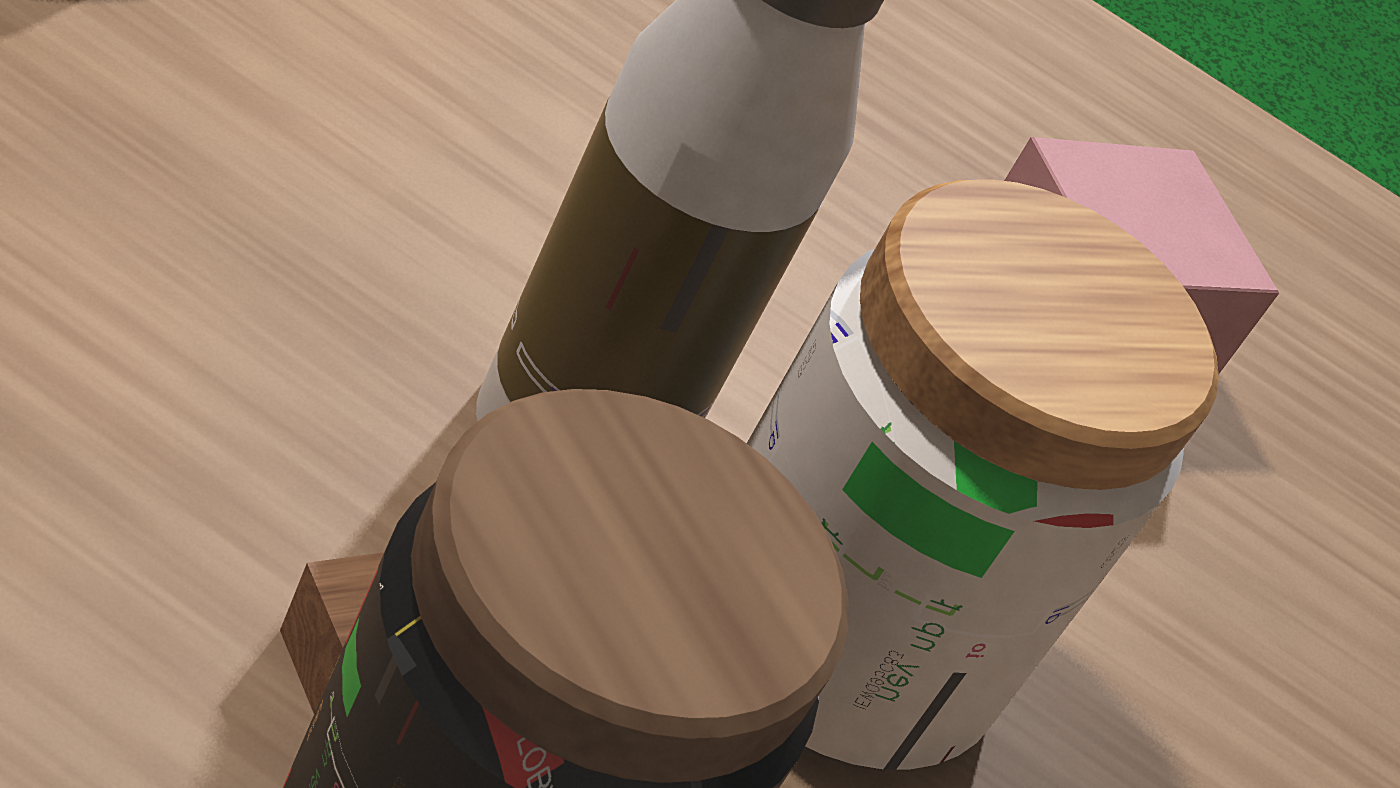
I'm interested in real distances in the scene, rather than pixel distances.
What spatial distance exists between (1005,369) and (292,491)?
0.146 meters

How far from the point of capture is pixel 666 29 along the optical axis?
0.428 meters

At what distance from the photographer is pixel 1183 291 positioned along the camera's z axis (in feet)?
1.441

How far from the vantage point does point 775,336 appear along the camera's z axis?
1.800 feet

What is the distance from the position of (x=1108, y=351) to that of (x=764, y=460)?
8.1cm

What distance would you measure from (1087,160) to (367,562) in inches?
8.43

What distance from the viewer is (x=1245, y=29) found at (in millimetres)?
2190

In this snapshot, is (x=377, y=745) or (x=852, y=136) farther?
(x=852, y=136)

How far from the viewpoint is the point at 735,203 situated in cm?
43.0

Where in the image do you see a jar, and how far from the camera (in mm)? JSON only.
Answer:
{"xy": [587, 613], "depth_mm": 335}

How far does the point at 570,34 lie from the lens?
1.967ft

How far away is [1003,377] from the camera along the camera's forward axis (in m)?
0.402

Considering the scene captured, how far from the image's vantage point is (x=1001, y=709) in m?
0.468

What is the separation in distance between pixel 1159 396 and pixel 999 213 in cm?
4.6

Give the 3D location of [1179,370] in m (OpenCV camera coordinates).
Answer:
(0.085, -0.004, 0.422)

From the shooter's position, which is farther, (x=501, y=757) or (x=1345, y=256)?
(x=1345, y=256)

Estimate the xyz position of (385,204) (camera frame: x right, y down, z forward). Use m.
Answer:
(-0.070, -0.042, 0.531)
